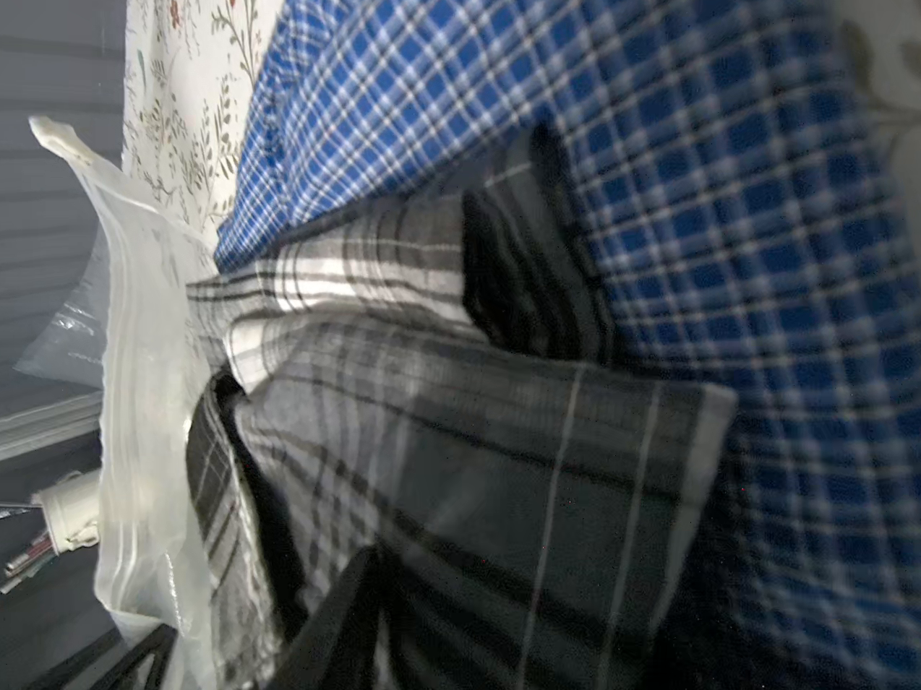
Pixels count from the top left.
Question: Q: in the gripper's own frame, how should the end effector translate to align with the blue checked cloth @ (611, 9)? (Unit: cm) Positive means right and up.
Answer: [1.5, 9.1]

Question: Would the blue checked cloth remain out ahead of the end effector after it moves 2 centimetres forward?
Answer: No.

